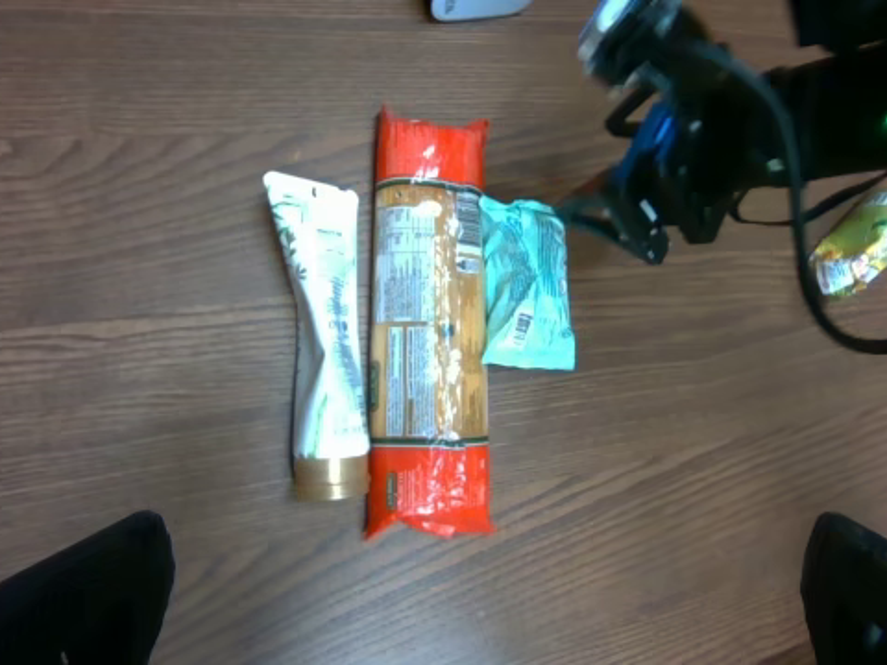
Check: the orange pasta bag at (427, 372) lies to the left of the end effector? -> Yes
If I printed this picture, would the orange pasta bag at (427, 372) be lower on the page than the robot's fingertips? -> No
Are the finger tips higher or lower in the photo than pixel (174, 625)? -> Higher
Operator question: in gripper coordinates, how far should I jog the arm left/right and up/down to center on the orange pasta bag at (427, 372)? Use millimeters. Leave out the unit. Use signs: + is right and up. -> [-33, -129]
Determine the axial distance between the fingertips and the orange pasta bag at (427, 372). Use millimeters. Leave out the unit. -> 282
